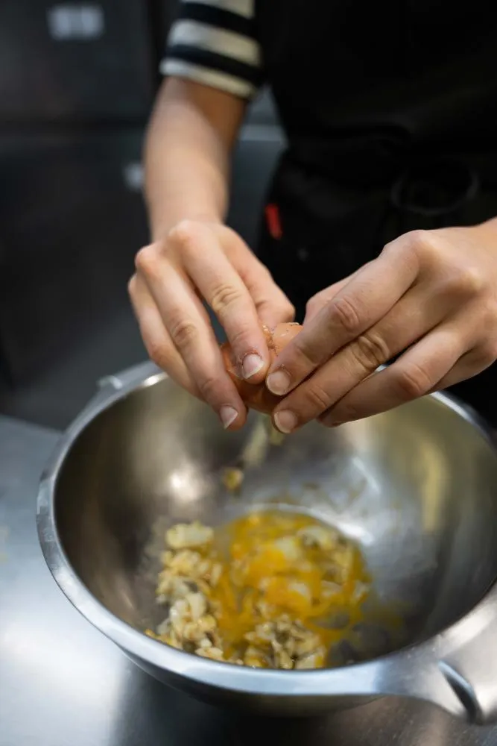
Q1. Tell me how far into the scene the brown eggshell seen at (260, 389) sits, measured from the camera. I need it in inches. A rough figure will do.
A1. It's 20in away.

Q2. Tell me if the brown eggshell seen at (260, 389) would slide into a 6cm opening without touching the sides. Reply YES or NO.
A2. YES

